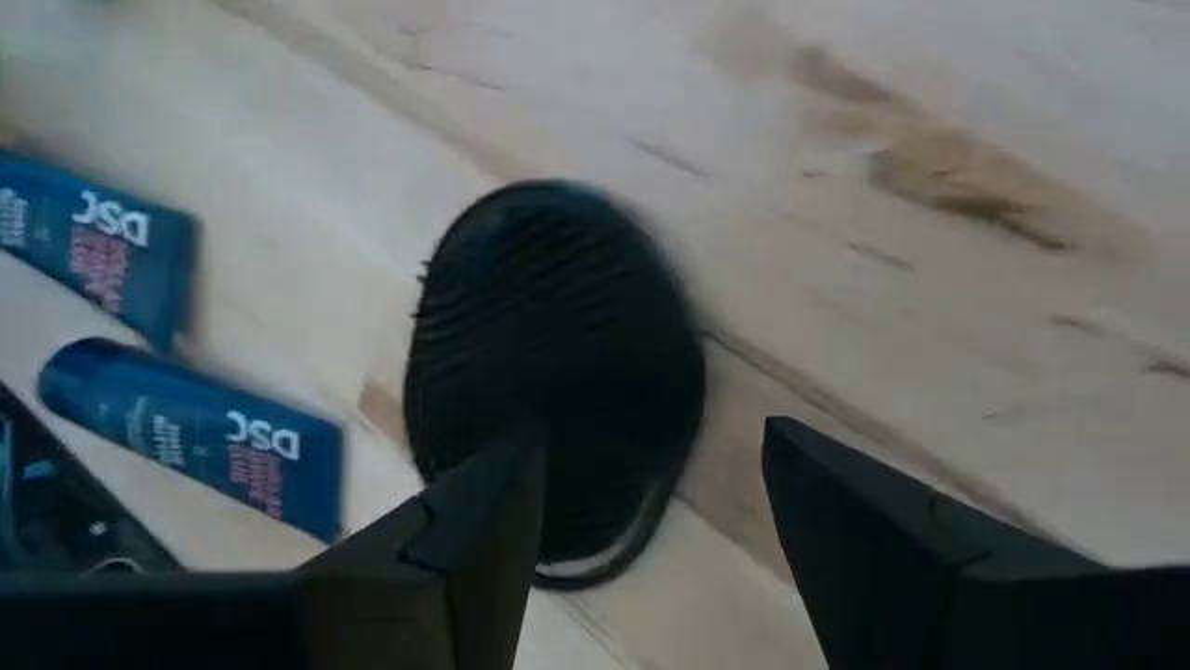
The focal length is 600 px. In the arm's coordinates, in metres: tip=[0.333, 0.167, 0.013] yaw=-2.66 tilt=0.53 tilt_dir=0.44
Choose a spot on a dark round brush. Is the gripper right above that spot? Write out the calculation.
Dark round brush: at (555, 335)
Where the gripper would land: (692, 409)
Error right in the picture ≈ -0.030 m
Error up in the picture ≈ 0.011 m
Picture right, in the arm's axes = (cos(yaw), sin(yaw)) = (cos(-2.66), sin(-2.66)) = (-0.886, -0.463)
Picture up, in the arm's axes = (-sin(yaw), cos(yaw)) = (0.463, -0.886)
Move = error right × picture right + error up × picture up = -0.030 × (-0.886, -0.463) + 0.011 × (0.463, -0.886) = (0.032, 0.004) m
Target = tip + move = (0.333, 0.167) + (0.032, 0.004) = (0.365, 0.171) m
Length of the move = √(0.032² + 0.004²) = 0.032 m
Lined up (within 0.02 m)? 0.032 ≥ 0.02, so no
